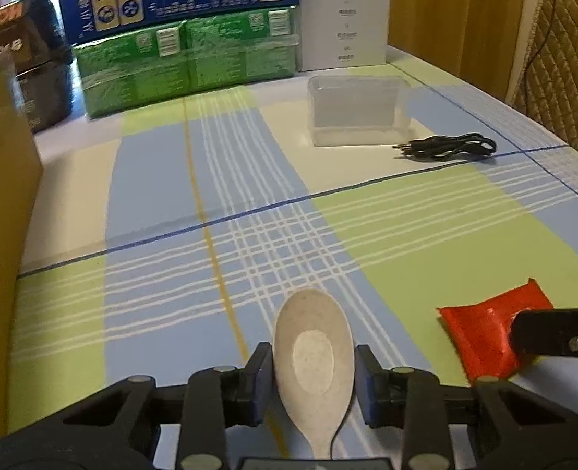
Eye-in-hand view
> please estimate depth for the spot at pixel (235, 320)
Around 19.0 centimetres.
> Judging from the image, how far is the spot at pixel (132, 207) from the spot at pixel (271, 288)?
About 13.3 centimetres apart.
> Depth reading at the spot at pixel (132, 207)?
I'd say 27.0 centimetres.
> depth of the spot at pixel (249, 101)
40.8 centimetres.
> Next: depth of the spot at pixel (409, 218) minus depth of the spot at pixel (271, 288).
4.1 centimetres more distance.
